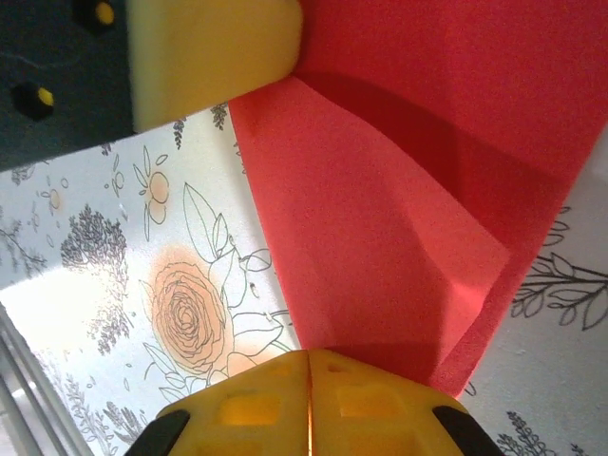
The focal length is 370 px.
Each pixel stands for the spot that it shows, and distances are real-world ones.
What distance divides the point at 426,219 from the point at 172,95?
5.2cm

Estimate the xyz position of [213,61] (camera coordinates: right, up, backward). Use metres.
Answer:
(-0.017, 0.030, -0.066)

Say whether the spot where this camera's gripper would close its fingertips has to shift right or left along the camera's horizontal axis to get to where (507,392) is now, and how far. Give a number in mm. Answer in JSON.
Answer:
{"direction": "right", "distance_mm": 37}

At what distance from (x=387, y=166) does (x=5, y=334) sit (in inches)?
10.76

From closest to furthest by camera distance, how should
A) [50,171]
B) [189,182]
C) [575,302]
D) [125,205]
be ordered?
[575,302], [189,182], [125,205], [50,171]

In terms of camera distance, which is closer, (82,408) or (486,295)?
(486,295)

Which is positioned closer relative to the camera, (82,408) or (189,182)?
(189,182)

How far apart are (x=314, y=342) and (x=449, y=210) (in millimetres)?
46

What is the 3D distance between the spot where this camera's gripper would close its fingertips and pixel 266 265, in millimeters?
29

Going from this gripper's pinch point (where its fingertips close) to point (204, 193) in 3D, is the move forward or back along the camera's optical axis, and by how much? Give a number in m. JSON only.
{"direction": "forward", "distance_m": 0.018}

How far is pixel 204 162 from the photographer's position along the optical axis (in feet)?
0.359

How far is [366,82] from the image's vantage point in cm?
7.6

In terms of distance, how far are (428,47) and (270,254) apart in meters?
0.059

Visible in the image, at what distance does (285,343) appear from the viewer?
10.0 cm

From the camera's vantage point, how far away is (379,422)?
60mm

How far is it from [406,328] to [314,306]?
22mm

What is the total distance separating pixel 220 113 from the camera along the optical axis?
103mm

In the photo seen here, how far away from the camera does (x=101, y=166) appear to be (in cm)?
14.3

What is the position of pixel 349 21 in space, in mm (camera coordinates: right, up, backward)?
(9, 43, -76)

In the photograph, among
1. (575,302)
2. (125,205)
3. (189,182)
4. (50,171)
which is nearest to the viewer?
(575,302)

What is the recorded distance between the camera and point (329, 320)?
8.7cm

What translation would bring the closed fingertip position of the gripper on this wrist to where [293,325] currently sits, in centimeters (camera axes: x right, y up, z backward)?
(-0.5, 1.0, -0.4)

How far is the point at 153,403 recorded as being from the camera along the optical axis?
14.1 cm

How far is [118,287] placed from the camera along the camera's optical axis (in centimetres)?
14.6

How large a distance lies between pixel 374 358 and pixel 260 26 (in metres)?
0.073

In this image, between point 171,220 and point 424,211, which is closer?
point 424,211

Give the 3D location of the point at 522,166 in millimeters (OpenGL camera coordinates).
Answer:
(37, 10, -63)
